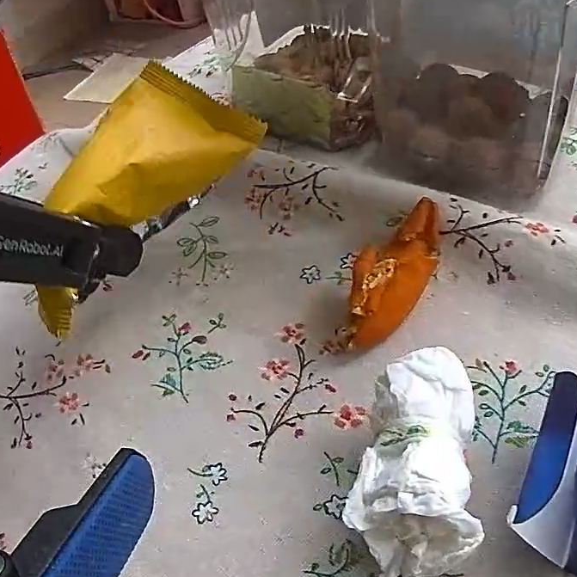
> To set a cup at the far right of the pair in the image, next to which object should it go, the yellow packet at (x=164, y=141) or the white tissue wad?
the white tissue wad
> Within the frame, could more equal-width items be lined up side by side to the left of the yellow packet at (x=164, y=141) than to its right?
no
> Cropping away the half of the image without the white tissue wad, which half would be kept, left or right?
right
